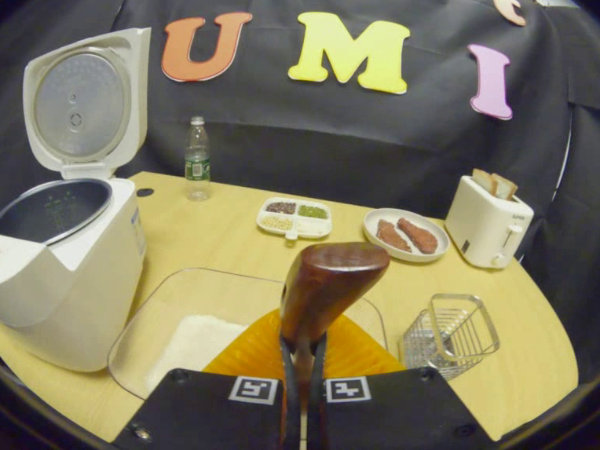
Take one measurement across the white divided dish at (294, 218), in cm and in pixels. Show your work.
Physical size ≈ 17.1 cm
Edges: (256, 218), (331, 218)
Size in pixels = 331 - 256 = 75 px
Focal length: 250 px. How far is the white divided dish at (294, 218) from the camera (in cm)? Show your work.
Distance = focal length * physical size / size in pixels = 250 * 17.1 / 75 = 57.0 cm
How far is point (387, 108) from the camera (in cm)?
67.0
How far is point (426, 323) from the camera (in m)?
0.231
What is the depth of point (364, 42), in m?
0.601
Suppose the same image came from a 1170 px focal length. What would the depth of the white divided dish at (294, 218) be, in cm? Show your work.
Distance = focal length * physical size / size in pixels = 1170 * 17.1 / 75 = 266.8 cm
